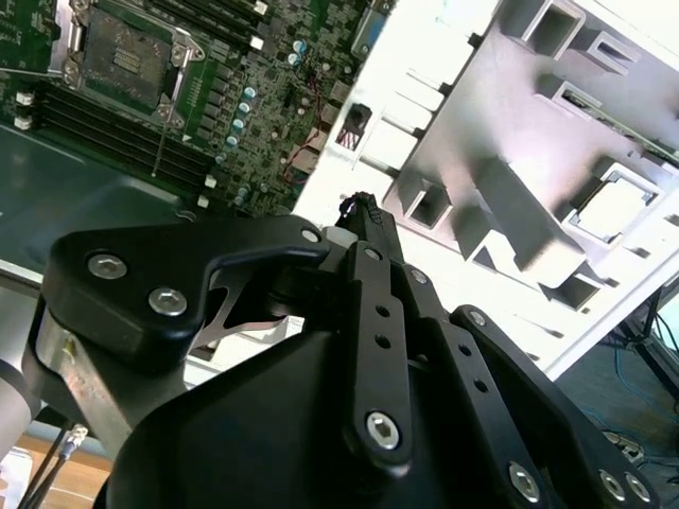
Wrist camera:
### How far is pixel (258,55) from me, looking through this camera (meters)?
0.306m

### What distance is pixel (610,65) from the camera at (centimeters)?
29.1cm

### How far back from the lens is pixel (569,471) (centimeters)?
8.3cm

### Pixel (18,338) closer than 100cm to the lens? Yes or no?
Yes

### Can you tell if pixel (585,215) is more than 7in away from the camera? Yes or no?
Yes

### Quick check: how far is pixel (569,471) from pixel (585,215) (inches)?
13.1in

